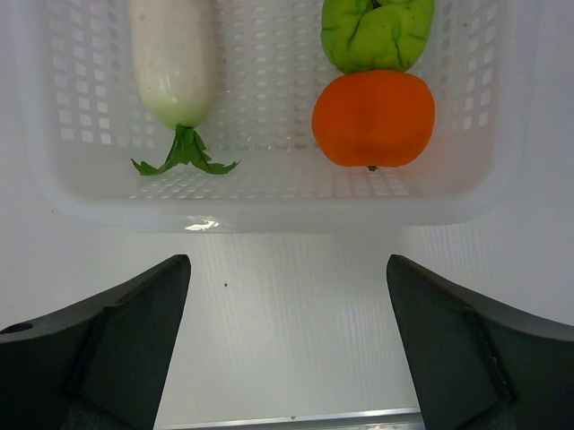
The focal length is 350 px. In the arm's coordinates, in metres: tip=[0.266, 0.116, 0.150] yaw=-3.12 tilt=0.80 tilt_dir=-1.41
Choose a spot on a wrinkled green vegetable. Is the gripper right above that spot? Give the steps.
Wrinkled green vegetable: pixel (368, 35)
Going straight down, the gripper lands at: (314, 229)
Offset right in the picture ≈ 0.038 m
Offset up in the picture ≈ 0.119 m
Picture right, in the arm's axes = (cos(yaw), sin(yaw)) = (cos(-3.12), sin(-3.12)) = (-1.000, -0.022)
Picture up, in the arm's axes = (-sin(yaw), cos(yaw)) = (0.022, -1.000)
Move = offset right · picture right + offset up · picture up = 0.038 · (-1.000, -0.022) + 0.119 · (0.022, -1.000) = (-0.035, -0.120) m
Goal = tip + move = (0.266, 0.116) + (-0.035, -0.120) = (0.231, -0.004) m
Length of the move = √((-0.035)² + (-0.120)²) = 0.125 m
Lined up (within 0.02 m)? 0.125 ≥ 0.02, so no
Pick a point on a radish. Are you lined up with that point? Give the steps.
Radish: pixel (172, 30)
Going straight down, the gripper lands at: (314, 229)
Offset right in the picture ≈ -0.084 m
Offset up in the picture ≈ 0.134 m
Picture right, in the arm's axes = (cos(yaw), sin(yaw)) = (cos(-3.12), sin(-3.12)) = (-1.000, -0.022)
Picture up, in the arm's axes = (-sin(yaw), cos(yaw)) = (0.022, -1.000)
Move = offset right · picture right + offset up · picture up = -0.084 · (-1.000, -0.022) + 0.134 · (0.022, -1.000) = (0.087, -0.132) m
Goal = tip + move = (0.266, 0.116) + (0.087, -0.132) = (0.353, -0.016) m
Length of the move = √(0.087² + (-0.132)²) = 0.158 m
Lined up (within 0.02 m)? 0.158 ≥ 0.02, so no
